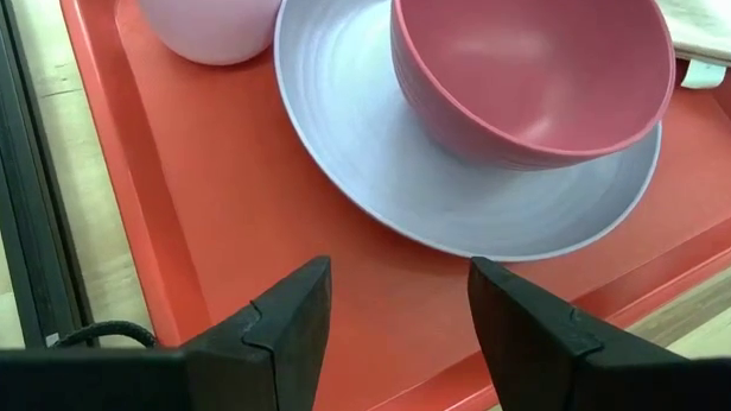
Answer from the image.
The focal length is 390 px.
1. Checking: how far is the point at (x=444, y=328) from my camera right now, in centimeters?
approx. 21.7 cm
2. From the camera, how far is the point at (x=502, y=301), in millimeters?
approx. 83 mm
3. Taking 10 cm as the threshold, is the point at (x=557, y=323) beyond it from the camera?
no
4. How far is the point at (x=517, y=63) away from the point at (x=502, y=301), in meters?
approx. 0.215 m
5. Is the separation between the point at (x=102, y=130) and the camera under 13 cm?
no
